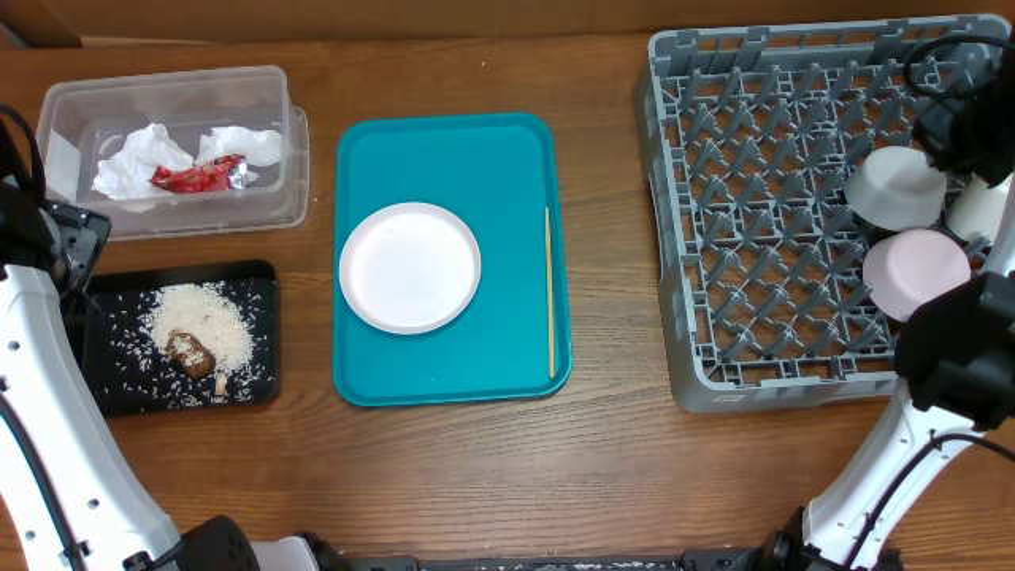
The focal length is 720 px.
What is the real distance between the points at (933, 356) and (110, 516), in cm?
55.2
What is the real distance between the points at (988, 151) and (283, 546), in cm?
75.5
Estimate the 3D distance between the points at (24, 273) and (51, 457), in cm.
10.1
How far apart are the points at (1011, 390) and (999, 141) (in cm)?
26.5
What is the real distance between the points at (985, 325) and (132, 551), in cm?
55.2
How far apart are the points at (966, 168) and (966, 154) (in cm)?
2.4
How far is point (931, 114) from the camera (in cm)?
72.5
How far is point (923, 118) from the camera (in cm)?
72.5
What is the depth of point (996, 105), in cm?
63.8
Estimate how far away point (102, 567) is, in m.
0.369
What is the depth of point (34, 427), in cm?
37.2
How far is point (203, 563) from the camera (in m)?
0.401
